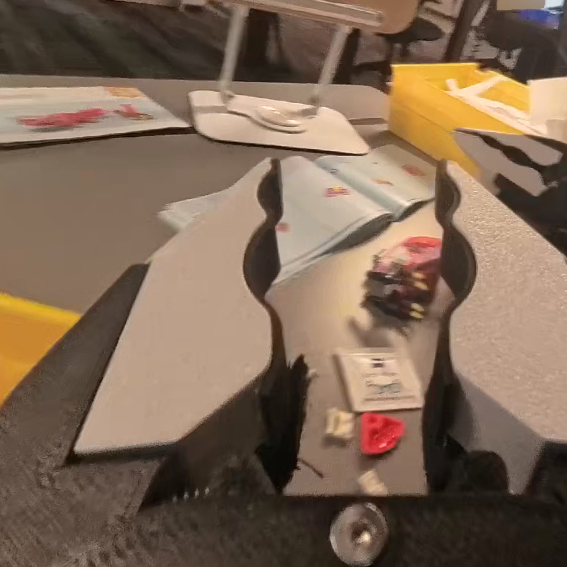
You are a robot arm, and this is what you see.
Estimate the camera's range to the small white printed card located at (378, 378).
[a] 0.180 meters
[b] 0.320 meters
b
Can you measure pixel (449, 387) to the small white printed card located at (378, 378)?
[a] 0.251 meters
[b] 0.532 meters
a
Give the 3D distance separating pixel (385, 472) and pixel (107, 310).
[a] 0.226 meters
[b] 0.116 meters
a
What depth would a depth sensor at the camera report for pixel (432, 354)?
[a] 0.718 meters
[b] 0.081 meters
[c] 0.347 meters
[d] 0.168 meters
c
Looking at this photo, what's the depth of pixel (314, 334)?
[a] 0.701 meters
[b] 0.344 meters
b
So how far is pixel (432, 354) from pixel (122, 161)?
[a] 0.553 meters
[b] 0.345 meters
b
